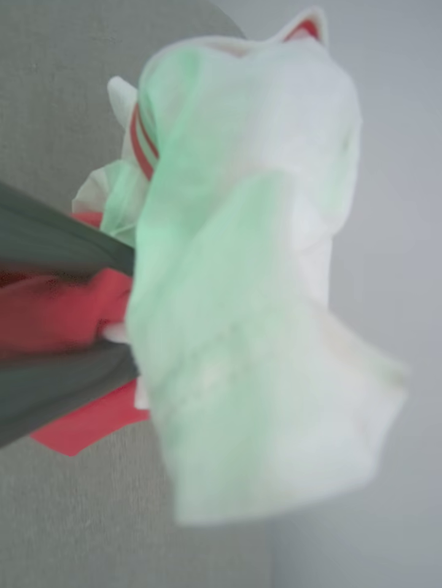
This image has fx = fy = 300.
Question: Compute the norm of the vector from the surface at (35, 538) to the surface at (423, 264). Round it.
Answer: ~0.44 metres

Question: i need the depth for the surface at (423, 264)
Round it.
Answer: ~0.34 metres

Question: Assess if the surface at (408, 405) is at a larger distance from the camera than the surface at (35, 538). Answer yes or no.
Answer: yes

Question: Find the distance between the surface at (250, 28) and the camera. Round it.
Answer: ~0.55 metres

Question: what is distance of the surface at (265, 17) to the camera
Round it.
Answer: ~0.52 metres

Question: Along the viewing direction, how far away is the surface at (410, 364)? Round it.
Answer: ~0.35 metres

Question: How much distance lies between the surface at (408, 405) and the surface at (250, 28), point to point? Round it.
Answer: ~0.65 metres

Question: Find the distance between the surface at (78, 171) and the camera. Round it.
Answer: ~0.21 metres

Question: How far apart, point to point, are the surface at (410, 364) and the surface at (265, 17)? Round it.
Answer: ~0.59 metres

